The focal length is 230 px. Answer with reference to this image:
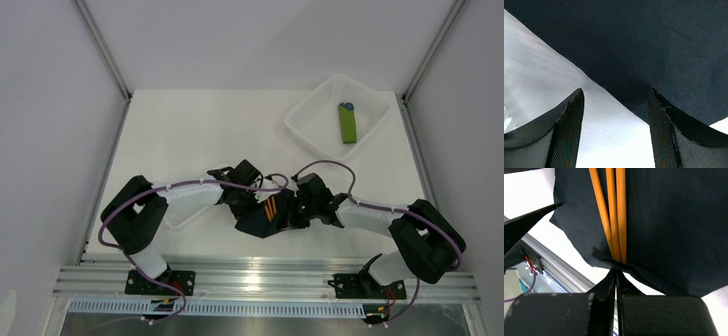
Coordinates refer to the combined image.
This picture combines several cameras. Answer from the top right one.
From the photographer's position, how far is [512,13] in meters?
0.131

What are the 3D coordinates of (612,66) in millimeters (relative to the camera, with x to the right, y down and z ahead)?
(-2, -11, 145)

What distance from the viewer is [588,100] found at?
16.0 centimetres

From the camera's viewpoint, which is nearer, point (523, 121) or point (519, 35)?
point (519, 35)

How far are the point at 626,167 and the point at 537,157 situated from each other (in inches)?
5.48

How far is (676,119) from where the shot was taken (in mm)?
94

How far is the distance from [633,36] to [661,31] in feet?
0.053

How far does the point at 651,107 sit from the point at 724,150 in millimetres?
88

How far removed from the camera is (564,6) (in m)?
0.127

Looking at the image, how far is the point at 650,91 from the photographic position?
0.456 feet

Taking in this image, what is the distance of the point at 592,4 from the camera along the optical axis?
126mm

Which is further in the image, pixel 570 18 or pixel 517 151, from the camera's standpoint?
pixel 570 18

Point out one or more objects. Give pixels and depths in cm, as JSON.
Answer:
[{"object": "napkin", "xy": [693, 52], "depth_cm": 13.7}]

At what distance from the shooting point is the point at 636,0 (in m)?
0.123

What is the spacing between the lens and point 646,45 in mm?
136

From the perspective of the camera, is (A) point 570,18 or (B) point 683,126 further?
(A) point 570,18

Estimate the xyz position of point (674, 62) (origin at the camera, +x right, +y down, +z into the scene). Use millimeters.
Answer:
(35, -13, 141)

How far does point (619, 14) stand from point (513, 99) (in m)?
0.096
